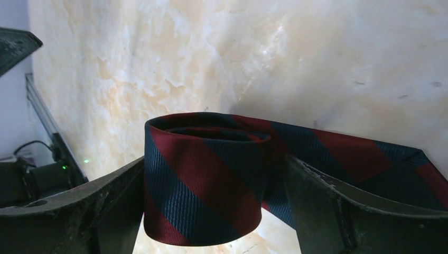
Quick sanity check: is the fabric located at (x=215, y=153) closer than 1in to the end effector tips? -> Nope
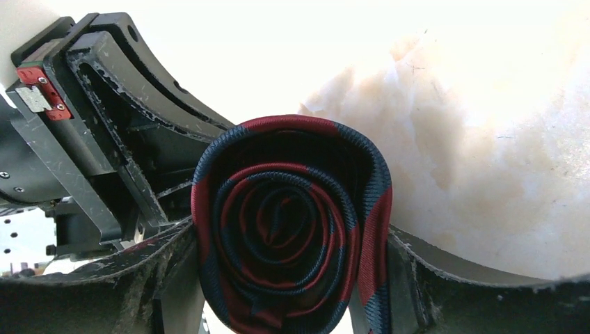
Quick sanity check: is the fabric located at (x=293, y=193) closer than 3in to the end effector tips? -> Yep
